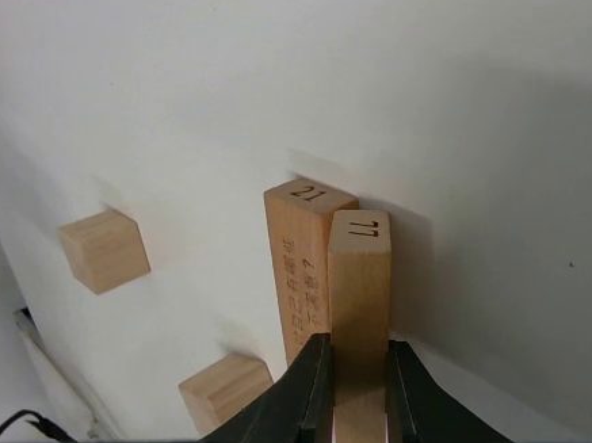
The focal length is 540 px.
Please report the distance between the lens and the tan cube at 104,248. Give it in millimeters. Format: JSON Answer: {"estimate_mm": 261}
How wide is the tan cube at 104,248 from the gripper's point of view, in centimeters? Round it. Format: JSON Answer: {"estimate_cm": 4}
